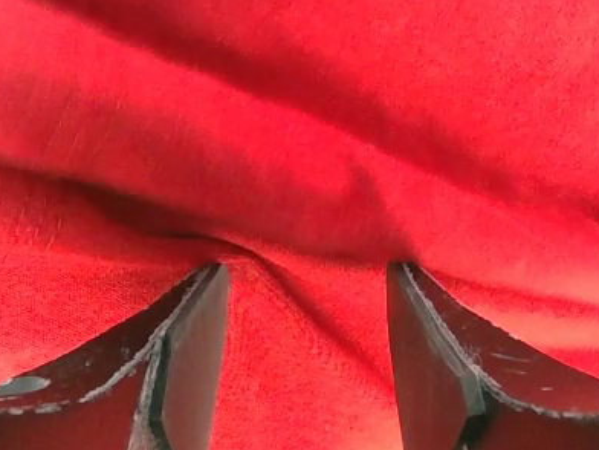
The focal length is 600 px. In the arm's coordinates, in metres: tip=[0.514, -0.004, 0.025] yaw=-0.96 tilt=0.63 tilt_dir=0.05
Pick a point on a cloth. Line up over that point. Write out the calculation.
Cloth: at (303, 57)
Where the gripper would land: (302, 271)
Gap right in the image ~ 0.002 m
Gap up in the image ~ 0.052 m
Image right, in the arm's axes = (cos(yaw), sin(yaw)) = (cos(-0.96), sin(-0.96)) = (0.574, -0.819)
Image up, in the arm's axes = (-sin(yaw), cos(yaw)) = (0.819, 0.574)
Move = gap right * image right + gap up * image up = 0.002 * (0.574, -0.819) + 0.052 * (0.819, 0.574) = (0.044, 0.028) m
Target = tip + move = (0.514, -0.004) + (0.044, 0.028) = (0.558, 0.024) m
Distance to move = sqrt(0.044**2 + 0.028**2) = 0.052 m
Lined up before moving (within 0.02 m)? 0.052 >= 0.02, so no
